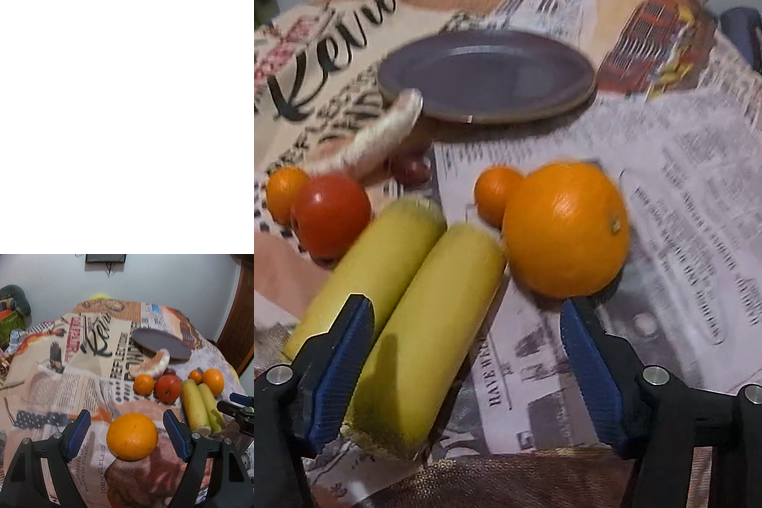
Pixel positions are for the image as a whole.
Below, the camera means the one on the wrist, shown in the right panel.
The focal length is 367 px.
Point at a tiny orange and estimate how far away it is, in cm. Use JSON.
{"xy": [497, 193], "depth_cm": 20.1}
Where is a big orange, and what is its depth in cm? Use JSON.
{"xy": [564, 231], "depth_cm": 15.3}
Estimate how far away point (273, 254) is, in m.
0.209
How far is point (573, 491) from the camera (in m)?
0.107
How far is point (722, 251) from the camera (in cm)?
17.9
